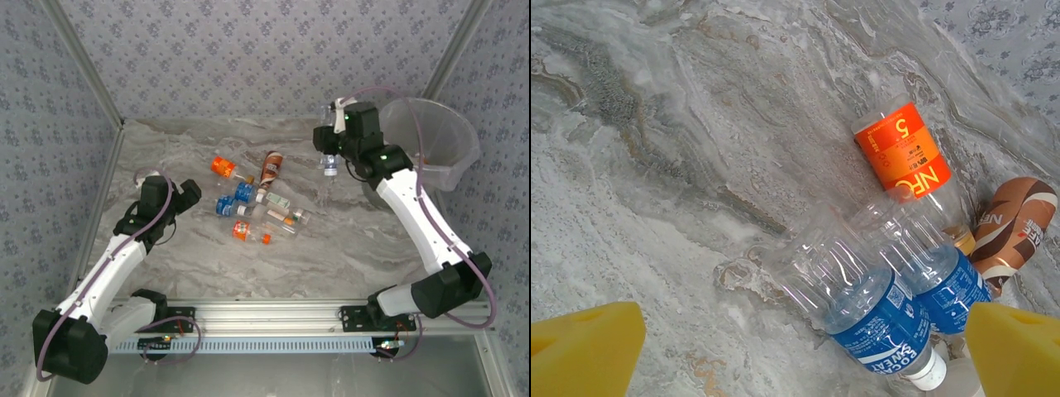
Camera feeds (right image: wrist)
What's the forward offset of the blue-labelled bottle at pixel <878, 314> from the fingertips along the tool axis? 9.3 centimetres
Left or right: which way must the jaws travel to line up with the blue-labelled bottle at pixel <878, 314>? right
